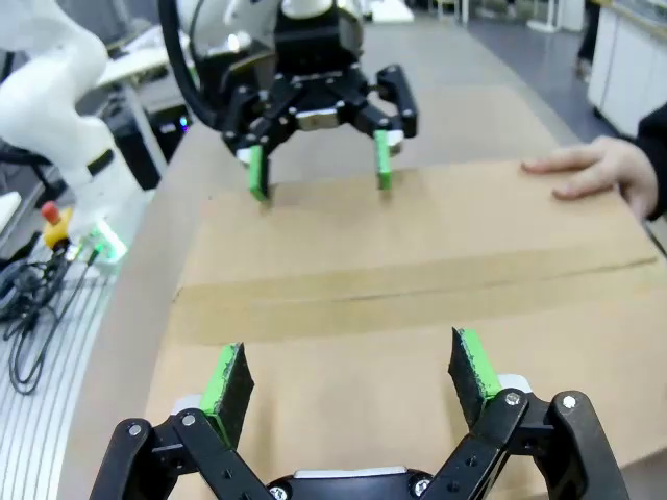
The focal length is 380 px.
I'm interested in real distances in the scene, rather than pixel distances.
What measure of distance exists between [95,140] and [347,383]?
0.576m

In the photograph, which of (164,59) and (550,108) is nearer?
(164,59)

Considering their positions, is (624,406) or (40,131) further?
(40,131)

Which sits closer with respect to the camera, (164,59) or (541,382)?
(541,382)

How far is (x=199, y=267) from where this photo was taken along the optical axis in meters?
0.254

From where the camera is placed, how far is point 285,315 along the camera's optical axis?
21.8 cm

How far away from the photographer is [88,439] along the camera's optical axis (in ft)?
0.904

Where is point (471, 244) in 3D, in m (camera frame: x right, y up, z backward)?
(0.089, 0.009, -0.233)

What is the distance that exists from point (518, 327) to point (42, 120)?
2.043ft

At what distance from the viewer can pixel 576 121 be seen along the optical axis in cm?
221.9

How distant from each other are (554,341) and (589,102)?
3.226 m

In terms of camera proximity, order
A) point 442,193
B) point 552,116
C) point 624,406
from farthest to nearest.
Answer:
point 552,116, point 442,193, point 624,406

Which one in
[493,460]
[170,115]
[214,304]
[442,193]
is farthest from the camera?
[170,115]

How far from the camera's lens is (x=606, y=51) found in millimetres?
1890

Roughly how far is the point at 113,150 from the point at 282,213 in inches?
17.99

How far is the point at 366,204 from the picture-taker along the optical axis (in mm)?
274

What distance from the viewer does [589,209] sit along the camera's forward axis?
23.9 cm

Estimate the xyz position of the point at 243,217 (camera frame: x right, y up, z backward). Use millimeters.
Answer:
(-70, 31, -285)

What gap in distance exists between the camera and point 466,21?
404.0 centimetres

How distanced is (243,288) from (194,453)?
0.524 feet

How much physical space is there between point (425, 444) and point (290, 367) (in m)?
0.081

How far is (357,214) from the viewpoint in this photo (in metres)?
0.268

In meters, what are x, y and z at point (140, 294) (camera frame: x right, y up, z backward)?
(-0.217, -0.041, -0.385)
